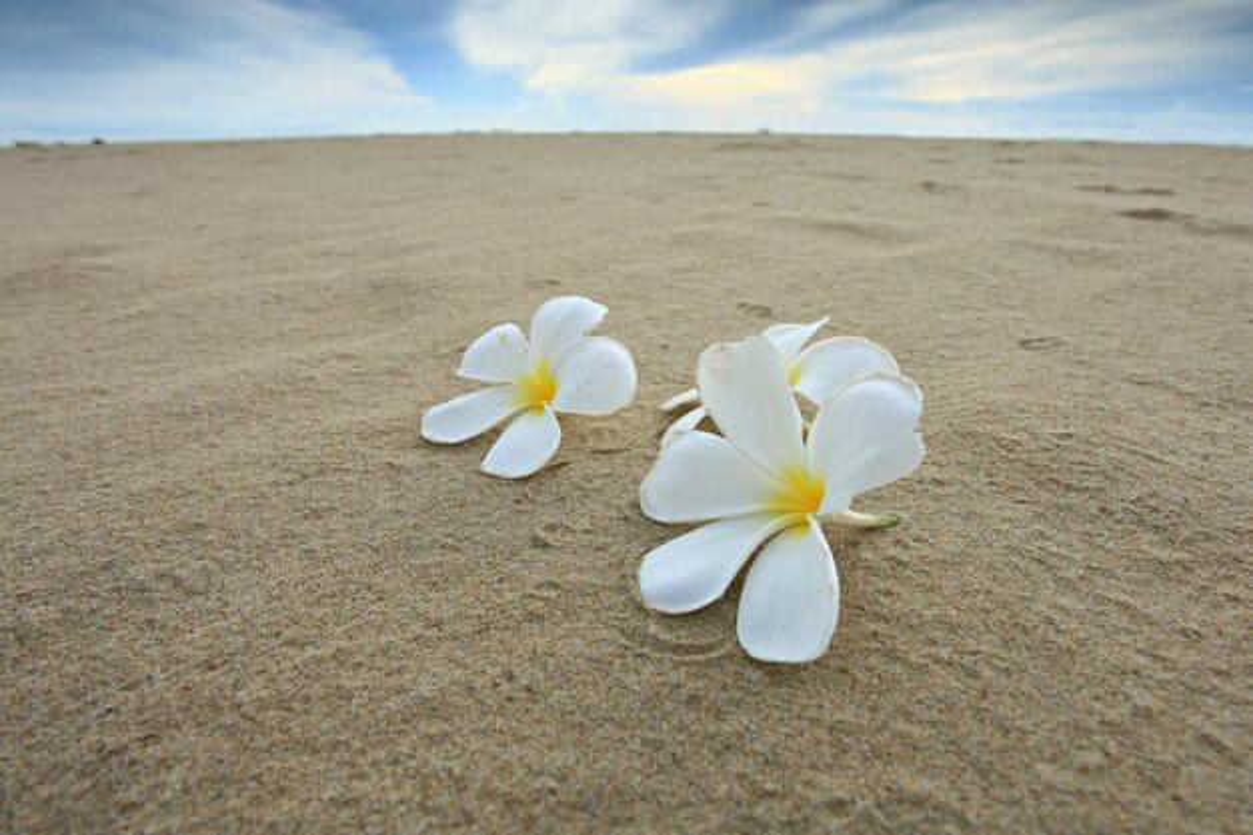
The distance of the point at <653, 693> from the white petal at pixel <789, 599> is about 4.1 centimetres.
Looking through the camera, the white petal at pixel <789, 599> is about 22.9 centimetres away.
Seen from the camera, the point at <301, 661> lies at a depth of 23.8 centimetres.
